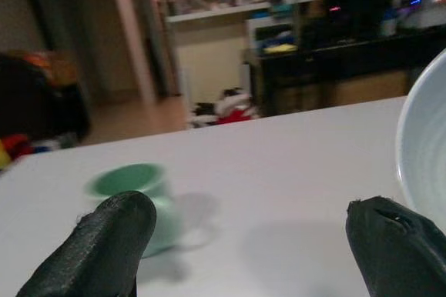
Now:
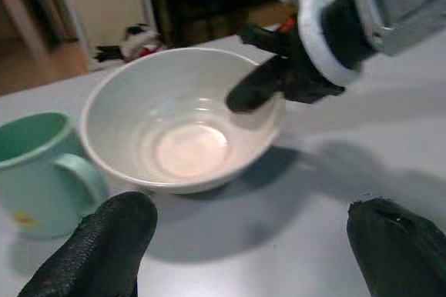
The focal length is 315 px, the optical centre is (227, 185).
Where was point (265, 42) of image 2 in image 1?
moved
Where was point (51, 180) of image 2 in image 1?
hidden
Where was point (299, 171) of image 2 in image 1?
hidden
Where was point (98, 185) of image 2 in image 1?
[175, 231]
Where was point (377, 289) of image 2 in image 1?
on the gripper
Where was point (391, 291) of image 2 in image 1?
on the gripper
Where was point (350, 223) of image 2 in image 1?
on the gripper
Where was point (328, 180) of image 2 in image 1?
hidden
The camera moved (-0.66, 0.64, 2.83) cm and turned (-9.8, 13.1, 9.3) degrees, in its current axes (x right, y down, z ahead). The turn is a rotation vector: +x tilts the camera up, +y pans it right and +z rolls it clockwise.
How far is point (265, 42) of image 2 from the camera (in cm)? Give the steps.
Same point in image 1: it moved, so can't triangulate
Estimated depth ≈ 25.5 cm
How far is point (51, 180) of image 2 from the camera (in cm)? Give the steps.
Same point in image 1: hidden, so can't triangulate
Estimated depth ≈ 22.8 cm
